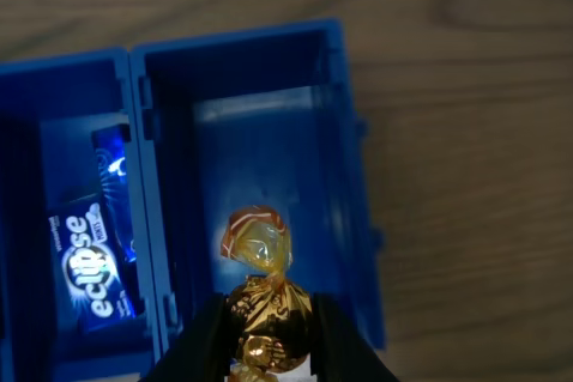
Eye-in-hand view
camera frame is x right, y down, z forward. where is the gold-wrapped candy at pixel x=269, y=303, in inches?

(-0.1, 1.1, 3.3)

where is the blue shiny candy packet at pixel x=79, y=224 relative to the camera? answer as x, y, z in inches, using x right, y down, z forward.

(-4.6, 1.1, 9.0)

